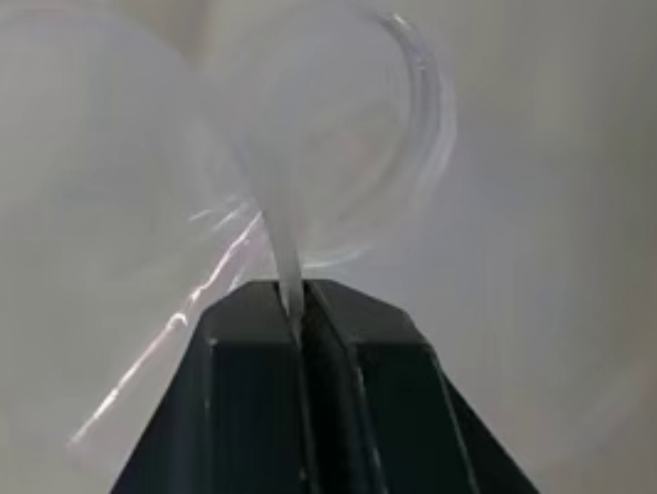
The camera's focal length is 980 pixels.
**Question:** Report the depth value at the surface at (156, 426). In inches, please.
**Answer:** It's roughly 2.8 in from the lens.

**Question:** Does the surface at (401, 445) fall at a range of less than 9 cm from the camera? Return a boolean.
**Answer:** True

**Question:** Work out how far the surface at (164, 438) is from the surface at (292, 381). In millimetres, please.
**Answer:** My estimate is 10 mm.

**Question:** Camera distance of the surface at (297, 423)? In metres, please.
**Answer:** 0.068 m, roughly.

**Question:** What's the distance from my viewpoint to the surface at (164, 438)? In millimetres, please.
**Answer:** Close to 69 mm.

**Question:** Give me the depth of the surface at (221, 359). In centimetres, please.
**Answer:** The depth is 7.3 cm.

